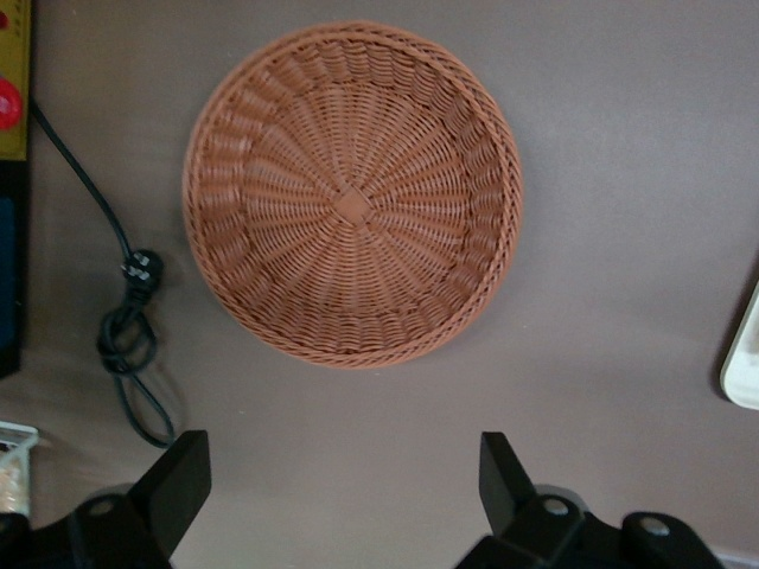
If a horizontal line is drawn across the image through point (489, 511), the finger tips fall above it.
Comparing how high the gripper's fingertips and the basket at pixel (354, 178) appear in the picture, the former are lower.
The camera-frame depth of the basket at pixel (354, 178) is 43.2 centimetres.
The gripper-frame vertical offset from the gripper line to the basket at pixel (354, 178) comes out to 11.1 centimetres up.
